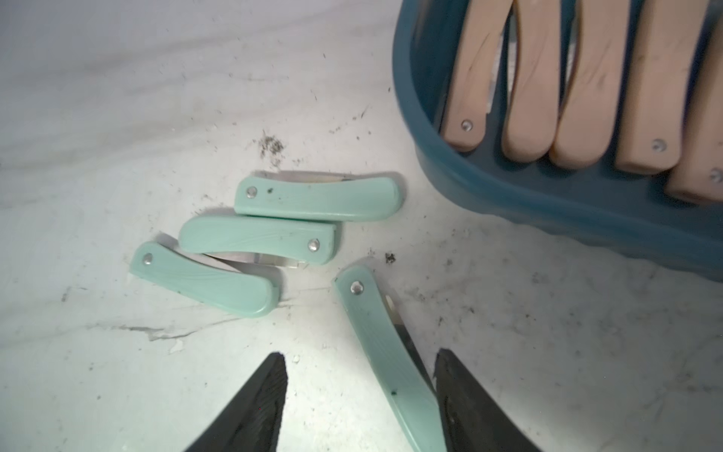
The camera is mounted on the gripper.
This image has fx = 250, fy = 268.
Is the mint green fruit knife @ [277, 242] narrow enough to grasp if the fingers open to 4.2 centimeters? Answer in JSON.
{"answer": true}
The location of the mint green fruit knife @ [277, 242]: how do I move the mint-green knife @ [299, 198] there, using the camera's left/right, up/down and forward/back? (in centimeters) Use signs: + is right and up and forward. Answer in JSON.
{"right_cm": -1.3, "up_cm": -2.3, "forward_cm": 0.2}
